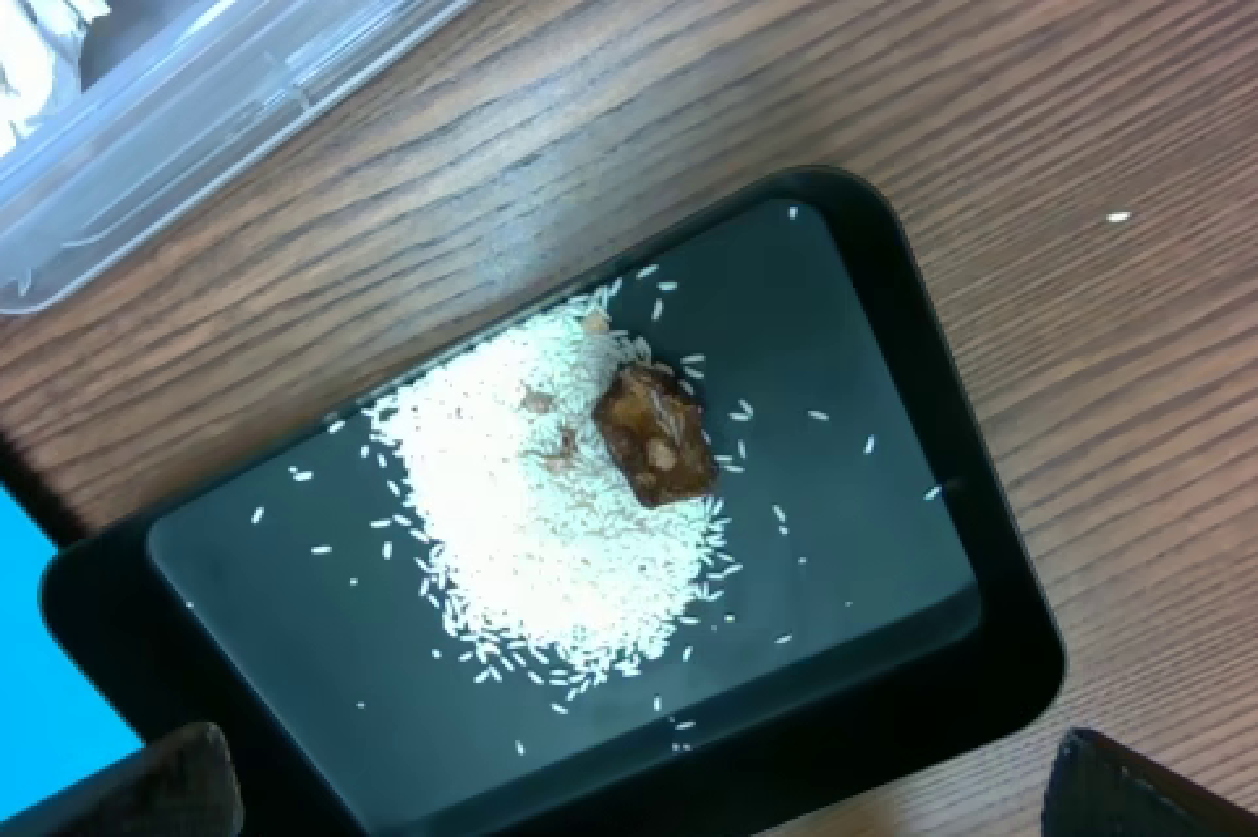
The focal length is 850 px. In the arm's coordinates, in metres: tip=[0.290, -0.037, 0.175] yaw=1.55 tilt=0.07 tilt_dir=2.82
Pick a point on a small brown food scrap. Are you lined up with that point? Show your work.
Small brown food scrap: at (647, 414)
Going straight down, the gripper lands at: (627, 382)
Offset right in the picture ≈ 0.006 m
Offset up in the picture ≈ -0.009 m
Picture right, in the arm's axes = (cos(yaw), sin(yaw)) = (cos(1.55), sin(1.55)) = (0.021, 1.000)
Picture up, in the arm's axes = (-sin(yaw), cos(yaw)) = (-1.000, 0.021)
Move = offset right * picture right + offset up * picture up = 0.006 * (0.021, 1.000) + (-0.009) * (-1.000, 0.021) = (0.009, 0.006) m
Goal = tip + move = (0.290, -0.037) + (0.009, 0.006) = (0.299, -0.031) m
Distance to move = sqrt(0.009^2 + 0.006^2) = 0.011 m
Lined up (within 0.02 m)? 0.011 < 0.02, so yes
